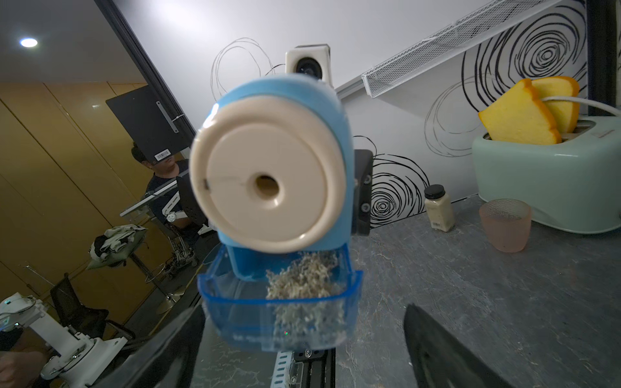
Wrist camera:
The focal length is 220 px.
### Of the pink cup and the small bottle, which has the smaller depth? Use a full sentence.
Looking at the pink cup and the small bottle, what sits nearer the lens is the pink cup.

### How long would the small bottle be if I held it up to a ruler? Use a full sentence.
Measured end to end, the small bottle is approximately 11.3cm.

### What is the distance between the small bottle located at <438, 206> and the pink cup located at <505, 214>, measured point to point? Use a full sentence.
The vector from the small bottle located at <438, 206> to the pink cup located at <505, 214> has a length of 11.8cm.

